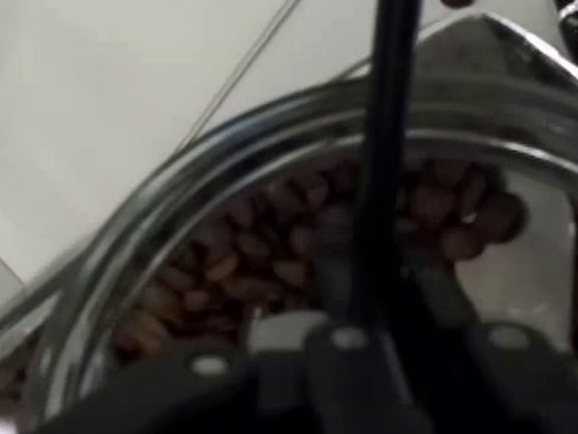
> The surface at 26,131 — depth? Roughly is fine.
about 38 cm
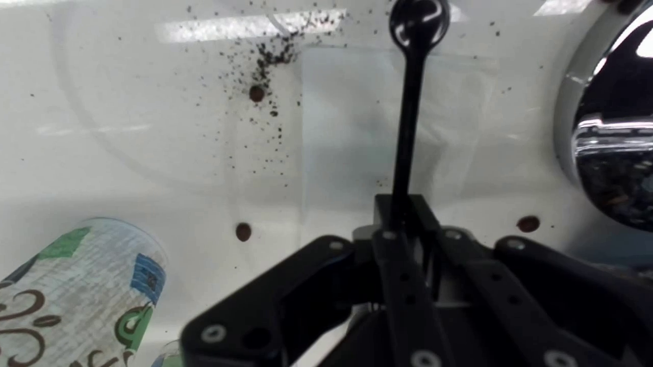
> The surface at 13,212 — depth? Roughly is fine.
about 21 cm
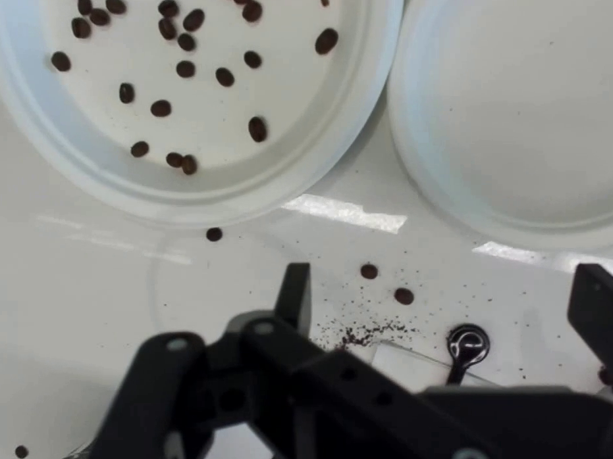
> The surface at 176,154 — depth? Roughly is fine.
about 27 cm
